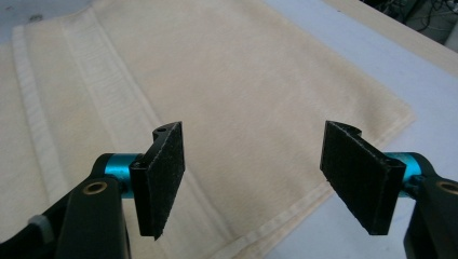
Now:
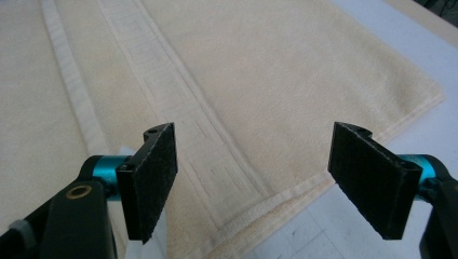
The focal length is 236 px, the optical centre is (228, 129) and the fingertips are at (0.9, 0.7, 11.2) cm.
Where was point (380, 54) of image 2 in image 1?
[349, 76]
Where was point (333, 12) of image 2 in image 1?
[300, 36]
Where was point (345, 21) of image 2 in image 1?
[312, 44]
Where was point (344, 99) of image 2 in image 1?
[311, 127]
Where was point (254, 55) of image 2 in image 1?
[220, 88]
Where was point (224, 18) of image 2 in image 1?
[191, 52]
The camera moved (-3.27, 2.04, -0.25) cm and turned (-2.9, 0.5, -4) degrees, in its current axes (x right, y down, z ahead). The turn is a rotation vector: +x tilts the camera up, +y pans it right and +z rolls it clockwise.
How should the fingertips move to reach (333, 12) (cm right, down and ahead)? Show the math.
Same point in image 1: (300, 36)
Lens distortion: small
Corrected for the turn = (300, 36) rotated by (2.9, -0.5, 4) degrees = (306, 28)
Parallax in x = 306 - 333 = -27 px
Pixels from centre = 306 - 228 = 78 px
Depth = (focal length * move right - pixels from centre * move ahead) / parallax = (236 * (-3.27) - 78 * (-0.25)) / (-27) = (-771.72 - (-19.5)) / (-27) = -752.22 / (-27) = 27.9 cm
Right of the camera ≈ 12.5 cm
Down from the camera ≈ -14.0 cm
Offset = (right, down, depth) - fingertips = (12.5, -14.0, 27.9) - (0.9, 0.7, 11.2) = (11.6, -14.7, 16.7) cm
Would the fingertips close on that exact spot? no
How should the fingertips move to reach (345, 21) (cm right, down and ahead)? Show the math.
Same point in image 1: (312, 44)
Lens distortion: small
Corrected for the turn = (312, 44) rotated by (2.9, -0.5, 4) degrees = (318, 37)
Parallax in x = 318 - 345 = -27 px
Pixels from centre = 318 - 228 = 90 px
Depth = (focal length * move right - pixels from centre * move ahead) / parallax = (236 * (-3.27) - 90 * (-0.25)) / (-27) = (-771.72 - (-22.5)) / (-27) = -749.22 / (-27) = 27.7 cm
Right of the camera ≈ 13.8 cm
Down from the camera ≈ -12.9 cm
Offset = (right, down, depth) - fingertips = (13.8, -12.9, 27.7) - (0.9, 0.7, 11.2) = (12.9, -13.6, 16.5) cm
Would the fingertips close on that exact spot? no
